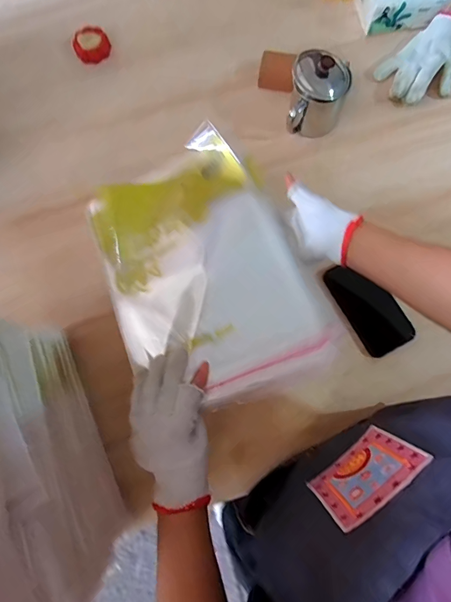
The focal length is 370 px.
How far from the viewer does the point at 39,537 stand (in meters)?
0.30

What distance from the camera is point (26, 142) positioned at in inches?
24.82

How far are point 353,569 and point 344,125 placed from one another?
638mm

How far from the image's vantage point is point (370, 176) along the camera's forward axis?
64.0cm

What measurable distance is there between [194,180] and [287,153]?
0.721ft

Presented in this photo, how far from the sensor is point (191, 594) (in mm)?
348

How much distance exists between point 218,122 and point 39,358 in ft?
1.55

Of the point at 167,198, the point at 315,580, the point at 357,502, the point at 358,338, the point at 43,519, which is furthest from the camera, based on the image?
the point at 358,338

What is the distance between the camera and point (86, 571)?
1.175 ft

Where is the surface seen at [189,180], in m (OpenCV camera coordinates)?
(-0.048, -0.160, 0.484)

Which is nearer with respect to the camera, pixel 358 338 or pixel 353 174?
pixel 358 338

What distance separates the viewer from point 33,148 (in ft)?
2.06

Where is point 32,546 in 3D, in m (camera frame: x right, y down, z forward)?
(-0.155, 0.197, 0.294)

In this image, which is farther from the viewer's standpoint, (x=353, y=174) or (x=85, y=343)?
(x=353, y=174)

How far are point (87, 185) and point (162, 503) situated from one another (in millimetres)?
508

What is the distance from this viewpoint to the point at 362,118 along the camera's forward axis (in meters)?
0.64

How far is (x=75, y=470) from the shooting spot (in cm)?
41.5

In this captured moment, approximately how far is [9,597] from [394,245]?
0.48m

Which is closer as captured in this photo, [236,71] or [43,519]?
[43,519]

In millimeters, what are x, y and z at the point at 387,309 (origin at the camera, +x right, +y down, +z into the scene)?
(243, 13, 552)

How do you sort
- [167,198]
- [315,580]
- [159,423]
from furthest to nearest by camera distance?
[167,198], [159,423], [315,580]

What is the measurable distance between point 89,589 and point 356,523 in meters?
0.27

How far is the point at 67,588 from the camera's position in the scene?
0.31 metres
